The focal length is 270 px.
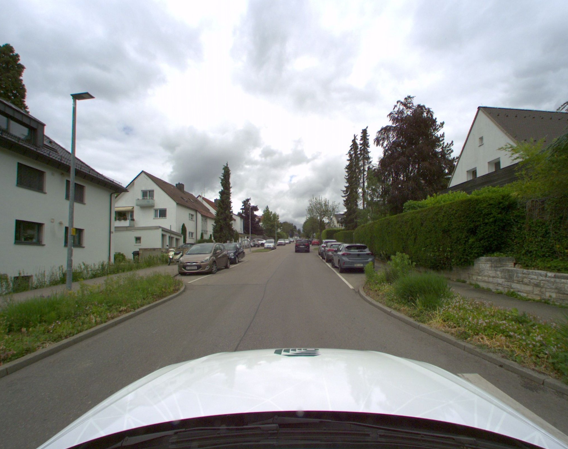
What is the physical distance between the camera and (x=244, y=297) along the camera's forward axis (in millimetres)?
7645

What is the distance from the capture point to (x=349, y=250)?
13.1 meters

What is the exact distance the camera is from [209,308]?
6.44 m

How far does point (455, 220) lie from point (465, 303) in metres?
4.38

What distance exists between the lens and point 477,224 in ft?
27.5

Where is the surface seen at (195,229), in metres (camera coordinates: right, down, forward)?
(-13.85, 0.80, 43.70)

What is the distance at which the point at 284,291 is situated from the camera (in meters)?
8.31

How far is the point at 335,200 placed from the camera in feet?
129

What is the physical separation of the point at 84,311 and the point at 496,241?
10.9 m

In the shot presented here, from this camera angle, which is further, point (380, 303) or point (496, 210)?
point (496, 210)

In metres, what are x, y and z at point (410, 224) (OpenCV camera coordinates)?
(5.83, 0.03, 12.38)

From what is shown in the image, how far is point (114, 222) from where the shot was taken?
21.1 meters

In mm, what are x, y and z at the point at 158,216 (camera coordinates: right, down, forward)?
(-17265, -973, 38641)

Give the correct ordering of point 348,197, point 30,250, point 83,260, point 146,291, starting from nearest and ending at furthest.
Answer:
point 146,291 < point 30,250 < point 83,260 < point 348,197

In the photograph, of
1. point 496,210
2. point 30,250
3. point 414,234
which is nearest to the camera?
point 496,210

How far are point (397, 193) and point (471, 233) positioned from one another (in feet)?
82.5

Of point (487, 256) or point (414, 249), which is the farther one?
point (414, 249)

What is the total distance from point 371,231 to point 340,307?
14038 millimetres

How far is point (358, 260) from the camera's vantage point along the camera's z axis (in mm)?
12939

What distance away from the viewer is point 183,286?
9453 mm

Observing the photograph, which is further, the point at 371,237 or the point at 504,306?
the point at 371,237

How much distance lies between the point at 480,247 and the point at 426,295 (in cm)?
406

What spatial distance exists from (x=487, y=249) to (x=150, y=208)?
129 ft
